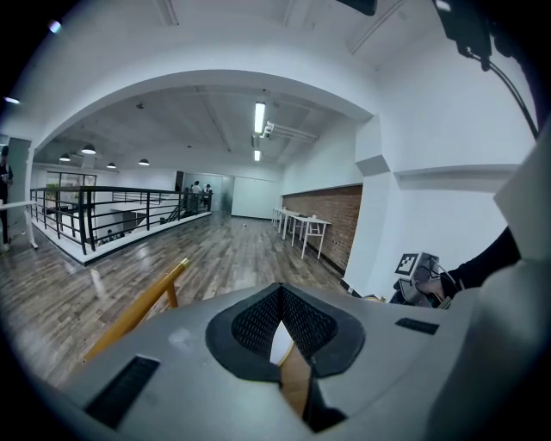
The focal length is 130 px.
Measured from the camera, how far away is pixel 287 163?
216.24 inches

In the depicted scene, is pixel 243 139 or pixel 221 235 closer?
pixel 221 235

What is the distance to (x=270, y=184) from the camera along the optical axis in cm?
569.6

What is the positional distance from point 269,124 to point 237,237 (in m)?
2.78

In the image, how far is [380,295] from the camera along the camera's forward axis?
115.4 cm

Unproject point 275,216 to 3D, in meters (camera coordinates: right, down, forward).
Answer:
(-0.108, -0.154, 5.218)

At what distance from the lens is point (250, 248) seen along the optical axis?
2594 mm

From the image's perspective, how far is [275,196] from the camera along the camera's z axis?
582.0 centimetres

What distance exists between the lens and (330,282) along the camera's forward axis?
1672 millimetres

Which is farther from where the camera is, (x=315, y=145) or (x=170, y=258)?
(x=315, y=145)

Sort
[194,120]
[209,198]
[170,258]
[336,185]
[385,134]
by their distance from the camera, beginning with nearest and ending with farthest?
[385,134] < [170,258] < [336,185] < [194,120] < [209,198]

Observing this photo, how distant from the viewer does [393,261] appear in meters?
1.12

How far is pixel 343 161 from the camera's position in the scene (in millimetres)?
1957

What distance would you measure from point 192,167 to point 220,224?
9.504 feet

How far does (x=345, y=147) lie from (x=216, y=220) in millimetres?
4734

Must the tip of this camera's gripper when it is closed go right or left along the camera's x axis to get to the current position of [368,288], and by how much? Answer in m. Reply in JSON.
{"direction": "right", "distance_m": 1.003}

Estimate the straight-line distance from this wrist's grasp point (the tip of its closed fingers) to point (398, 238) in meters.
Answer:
1.62

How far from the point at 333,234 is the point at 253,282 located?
161.0cm

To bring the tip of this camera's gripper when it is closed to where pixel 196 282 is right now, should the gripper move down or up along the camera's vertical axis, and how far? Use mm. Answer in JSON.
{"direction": "down", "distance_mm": 656}

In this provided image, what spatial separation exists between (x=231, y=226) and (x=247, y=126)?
318.0cm

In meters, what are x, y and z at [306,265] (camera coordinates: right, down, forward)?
(0.465, 0.770, 2.128)

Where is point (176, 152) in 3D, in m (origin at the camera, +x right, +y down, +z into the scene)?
(-4.341, -2.891, 4.379)

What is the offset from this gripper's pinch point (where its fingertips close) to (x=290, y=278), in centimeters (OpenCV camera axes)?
(15.5, 74.3, 158.3)

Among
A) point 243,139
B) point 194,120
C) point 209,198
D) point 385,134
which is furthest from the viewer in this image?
point 209,198

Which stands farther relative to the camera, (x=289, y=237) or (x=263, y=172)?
(x=263, y=172)

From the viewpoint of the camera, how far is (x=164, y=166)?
4.32 m

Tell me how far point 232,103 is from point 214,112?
2.338ft
